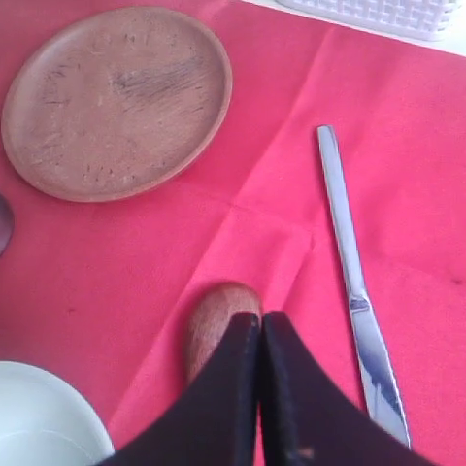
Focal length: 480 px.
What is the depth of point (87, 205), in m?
0.29
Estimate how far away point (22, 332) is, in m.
0.27
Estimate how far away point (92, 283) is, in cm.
27.0
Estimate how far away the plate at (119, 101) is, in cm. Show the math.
Real size ≈ 15.1 cm
Edge pixels: (5, 149), (227, 60)
Apparent size = √((227 - 5)² + (149 - 60)²) = 239 px
Depth = focal length · real size / apparent size = 480 · 15.1 / 239 = 30.3 cm
